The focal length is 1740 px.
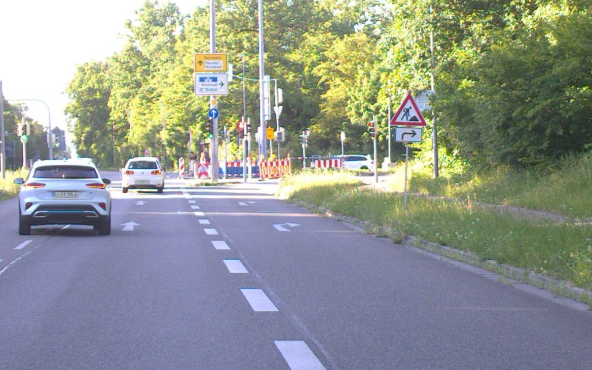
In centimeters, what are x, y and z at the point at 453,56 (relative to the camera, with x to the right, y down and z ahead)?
(566, -458, 6217)

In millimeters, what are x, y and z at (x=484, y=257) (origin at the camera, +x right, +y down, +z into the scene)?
(2809, 1070, 25801)

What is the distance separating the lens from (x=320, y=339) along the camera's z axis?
14.9 metres

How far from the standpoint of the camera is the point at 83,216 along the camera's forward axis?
3342cm

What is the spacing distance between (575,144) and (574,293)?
32.1 metres

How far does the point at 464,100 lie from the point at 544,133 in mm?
6842

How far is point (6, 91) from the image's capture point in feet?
242

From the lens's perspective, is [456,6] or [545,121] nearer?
[545,121]

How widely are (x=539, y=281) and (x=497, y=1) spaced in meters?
39.6

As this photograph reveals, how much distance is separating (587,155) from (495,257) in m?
25.9

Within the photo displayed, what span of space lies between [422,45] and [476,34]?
2.26 meters

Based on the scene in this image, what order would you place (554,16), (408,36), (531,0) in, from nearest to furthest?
(554,16)
(531,0)
(408,36)

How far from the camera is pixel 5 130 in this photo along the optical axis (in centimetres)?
7388

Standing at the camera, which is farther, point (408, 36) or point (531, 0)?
point (408, 36)

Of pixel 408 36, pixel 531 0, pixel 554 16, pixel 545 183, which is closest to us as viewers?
pixel 545 183

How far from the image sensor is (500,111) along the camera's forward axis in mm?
52265

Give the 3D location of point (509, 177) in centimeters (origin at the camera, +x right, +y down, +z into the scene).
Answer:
(677, -23, 5504)

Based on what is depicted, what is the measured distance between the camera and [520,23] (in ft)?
195

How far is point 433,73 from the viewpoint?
61739mm

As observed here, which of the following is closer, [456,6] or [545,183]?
[545,183]

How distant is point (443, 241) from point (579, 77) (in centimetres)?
2114

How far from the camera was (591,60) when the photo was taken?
4980 cm

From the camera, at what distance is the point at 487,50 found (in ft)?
185
